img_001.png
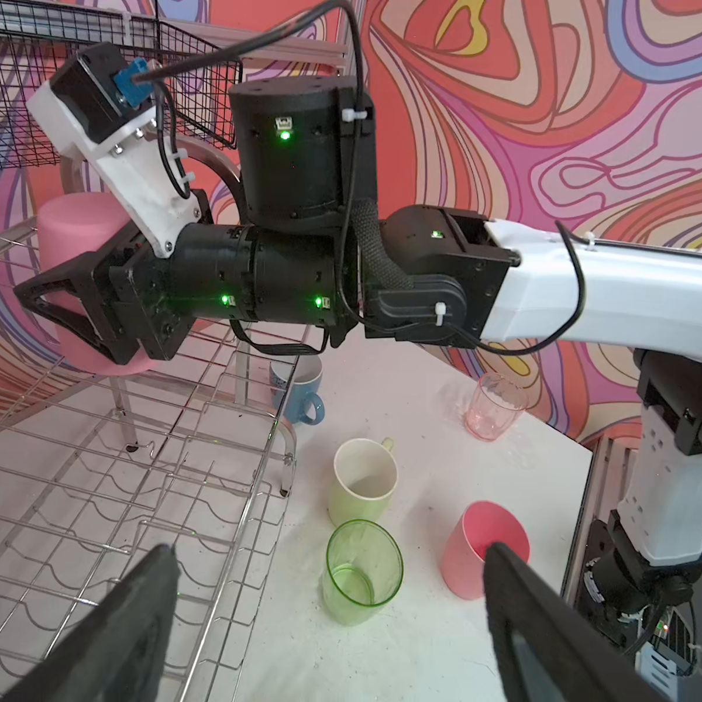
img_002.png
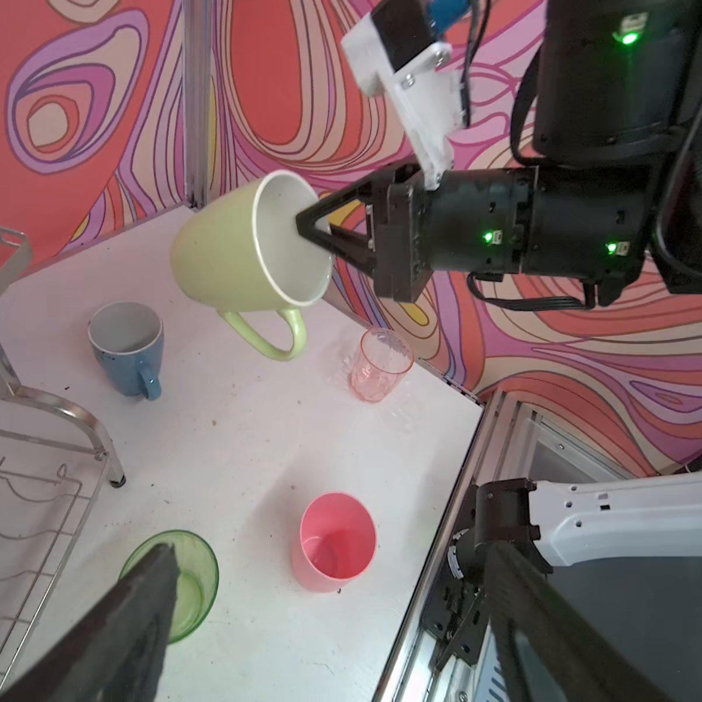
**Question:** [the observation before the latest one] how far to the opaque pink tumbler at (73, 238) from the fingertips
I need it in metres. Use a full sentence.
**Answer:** Measured from the fingertips, the opaque pink tumbler at (73, 238) is 0.235 metres away.

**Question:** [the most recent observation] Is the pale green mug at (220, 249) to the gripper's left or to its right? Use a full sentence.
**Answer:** Horizontally, the pale green mug at (220, 249) is offset from the gripper to the left.

